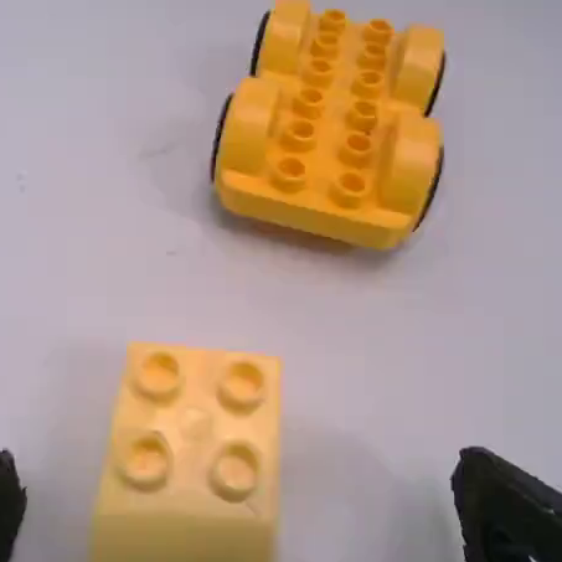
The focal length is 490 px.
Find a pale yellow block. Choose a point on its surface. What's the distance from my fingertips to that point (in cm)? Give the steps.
Where the fingertips would meet: pixel (238, 477), depth ≈ 9.5 cm
Pale yellow block: pixel (185, 519), depth ≈ 7.9 cm
Forward = object depth - fingertip depth = 7.9 - 9.5 = -1.6 cm
Right of the fingertips ≈ -0.9 cm
Down from the fingertips ≈ 0.1 cm
Distance = √(forward² + right² + down²) = √((-1.6)² + (-0.9)² + 0.1²) = 1.8 cm
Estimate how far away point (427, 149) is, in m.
0.124
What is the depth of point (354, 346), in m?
0.127
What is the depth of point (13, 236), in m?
0.136
